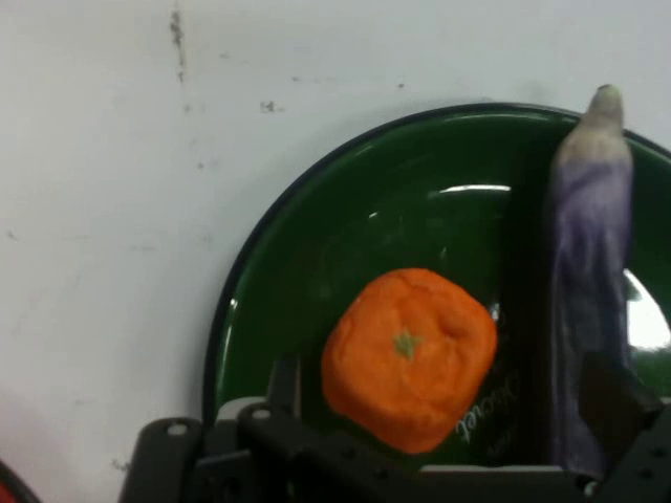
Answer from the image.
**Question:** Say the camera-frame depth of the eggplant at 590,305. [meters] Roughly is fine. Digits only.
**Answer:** 0.23

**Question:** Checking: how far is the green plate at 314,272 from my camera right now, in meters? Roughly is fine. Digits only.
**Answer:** 0.26

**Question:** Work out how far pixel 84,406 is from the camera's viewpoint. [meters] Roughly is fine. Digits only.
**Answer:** 0.25

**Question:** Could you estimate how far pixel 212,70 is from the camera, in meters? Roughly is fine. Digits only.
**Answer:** 0.30

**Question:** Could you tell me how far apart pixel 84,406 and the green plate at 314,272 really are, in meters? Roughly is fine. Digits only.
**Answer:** 0.11

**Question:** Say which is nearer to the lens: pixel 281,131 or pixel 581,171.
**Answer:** pixel 581,171

